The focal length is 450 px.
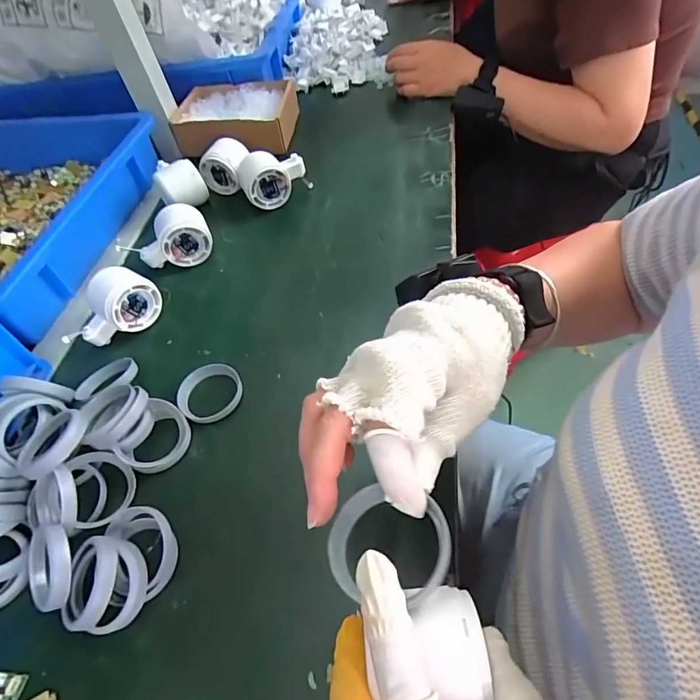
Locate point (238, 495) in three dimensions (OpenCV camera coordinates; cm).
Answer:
(-9.1, 11.9, 36.9)

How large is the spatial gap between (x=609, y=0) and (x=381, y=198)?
39.7cm

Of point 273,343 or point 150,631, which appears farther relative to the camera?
point 273,343

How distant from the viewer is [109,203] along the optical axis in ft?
1.93

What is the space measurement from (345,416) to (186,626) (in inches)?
8.29

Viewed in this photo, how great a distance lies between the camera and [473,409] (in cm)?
23.7

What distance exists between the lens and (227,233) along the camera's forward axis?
58.1 centimetres

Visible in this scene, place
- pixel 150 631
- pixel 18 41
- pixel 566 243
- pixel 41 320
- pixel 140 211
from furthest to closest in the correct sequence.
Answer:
pixel 18 41, pixel 140 211, pixel 41 320, pixel 566 243, pixel 150 631

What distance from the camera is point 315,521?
22.2cm

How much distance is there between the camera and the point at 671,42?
68.3 cm

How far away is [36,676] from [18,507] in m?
0.12

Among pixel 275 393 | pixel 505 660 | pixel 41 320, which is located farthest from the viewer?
pixel 41 320

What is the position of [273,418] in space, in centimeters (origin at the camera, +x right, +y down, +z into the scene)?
(-6.9, 6.1, 40.4)

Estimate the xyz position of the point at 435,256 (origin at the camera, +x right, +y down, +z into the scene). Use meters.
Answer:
(0.096, -0.105, 0.499)

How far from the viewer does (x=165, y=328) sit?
497mm

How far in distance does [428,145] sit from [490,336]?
48.8 cm

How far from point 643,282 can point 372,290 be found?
0.827ft

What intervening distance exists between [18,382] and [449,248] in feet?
1.43

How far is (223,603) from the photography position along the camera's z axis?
1.071ft

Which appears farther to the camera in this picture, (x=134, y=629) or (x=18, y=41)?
(x=18, y=41)

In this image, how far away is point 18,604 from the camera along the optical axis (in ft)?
1.11

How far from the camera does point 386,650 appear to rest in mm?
164
